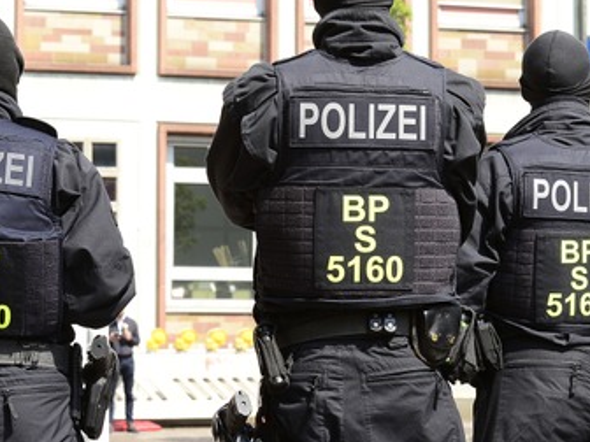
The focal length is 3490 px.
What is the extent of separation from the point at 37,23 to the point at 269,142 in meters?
36.4

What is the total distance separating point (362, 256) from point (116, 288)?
0.70 m

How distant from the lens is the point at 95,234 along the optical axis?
366 inches

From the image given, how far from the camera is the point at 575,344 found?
1124 centimetres

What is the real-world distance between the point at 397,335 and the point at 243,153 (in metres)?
0.63

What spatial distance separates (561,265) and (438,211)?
7.46 feet

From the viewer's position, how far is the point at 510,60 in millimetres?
48446

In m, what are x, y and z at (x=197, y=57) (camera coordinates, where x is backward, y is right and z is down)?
(-46.38, -1.29, -2.18)

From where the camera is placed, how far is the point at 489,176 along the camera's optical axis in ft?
37.8

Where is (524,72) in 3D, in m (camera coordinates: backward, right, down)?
(-12.00, 0.79, -0.51)

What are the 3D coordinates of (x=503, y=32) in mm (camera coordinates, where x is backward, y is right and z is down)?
(-48499, 2889, -2621)

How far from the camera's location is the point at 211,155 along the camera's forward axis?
9322mm

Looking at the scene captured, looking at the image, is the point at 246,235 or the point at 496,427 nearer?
the point at 496,427

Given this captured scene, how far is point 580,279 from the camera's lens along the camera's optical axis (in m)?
11.4

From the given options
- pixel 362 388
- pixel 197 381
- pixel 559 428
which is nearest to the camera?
pixel 362 388

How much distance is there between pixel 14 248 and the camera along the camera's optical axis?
361 inches

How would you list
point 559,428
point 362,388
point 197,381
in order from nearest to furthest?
1. point 362,388
2. point 559,428
3. point 197,381

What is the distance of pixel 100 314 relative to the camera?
9.28 m

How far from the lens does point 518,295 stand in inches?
447

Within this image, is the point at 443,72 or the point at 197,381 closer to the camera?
the point at 443,72

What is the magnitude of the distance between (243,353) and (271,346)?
114 feet

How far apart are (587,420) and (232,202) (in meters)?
2.10

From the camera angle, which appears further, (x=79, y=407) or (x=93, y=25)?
(x=93, y=25)
